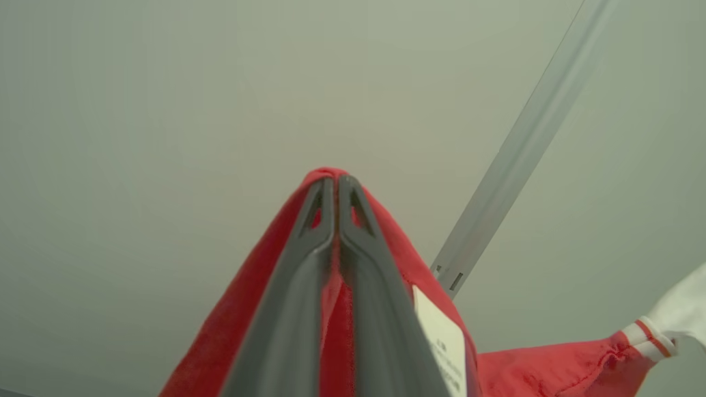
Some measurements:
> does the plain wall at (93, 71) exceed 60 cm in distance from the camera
Nope.
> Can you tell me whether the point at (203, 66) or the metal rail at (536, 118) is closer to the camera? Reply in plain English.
Between the metal rail at (536, 118) and the point at (203, 66), the nearer to the camera turns out to be the point at (203, 66).
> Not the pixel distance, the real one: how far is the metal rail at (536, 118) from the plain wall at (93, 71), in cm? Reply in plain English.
The plain wall at (93, 71) lies at a distance from the metal rail at (536, 118) of about 61.8 cm.
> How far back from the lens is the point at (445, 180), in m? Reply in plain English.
The point at (445, 180) appears at a camera distance of 0.519 m.
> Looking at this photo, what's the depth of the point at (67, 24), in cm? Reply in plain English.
From the viewpoint of this photo, the point at (67, 24) is 33.0 cm away.
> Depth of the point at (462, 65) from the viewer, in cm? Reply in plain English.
In camera coordinates, the point at (462, 65) has a depth of 47.0 cm.
